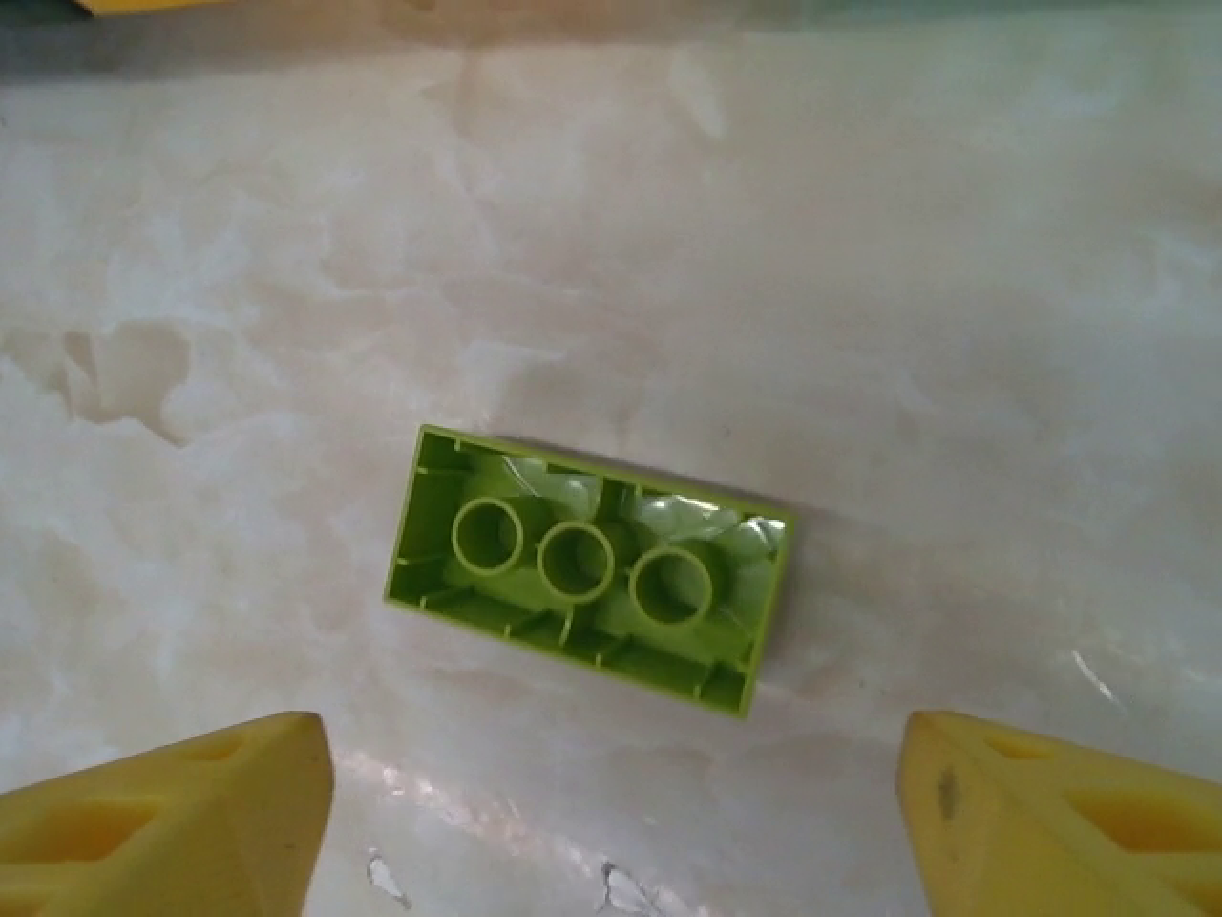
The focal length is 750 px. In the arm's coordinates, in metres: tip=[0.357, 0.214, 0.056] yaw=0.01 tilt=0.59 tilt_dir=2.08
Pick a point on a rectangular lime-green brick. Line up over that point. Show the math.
Rectangular lime-green brick: pixel (642, 577)
Spot straight below the gripper: (661, 705)
Gap right in the image ≈ -0.004 m
Gap up in the image ≈ 0.019 m
Image right, in the arm's axes = (cos(yaw), sin(yaw)) = (cos(0.01), sin(0.01)) = (1.000, 0.010)
Image up, in the arm's axes = (-sin(yaw), cos(yaw)) = (-0.010, 1.000)
Move = gap right × image right + gap up × image up = -0.004 × (1.000, 0.010) + 0.019 × (-0.010, 1.000) = (-0.004, 0.019) m
Goal = tip + move = (0.357, 0.214) + (-0.004, 0.019) = (0.353, 0.233) m
Length of the move = √((-0.004)² + 0.019²) = 0.019 m
Lined up before the move (within 0.02 m)? 0.019 < 0.02, so yes
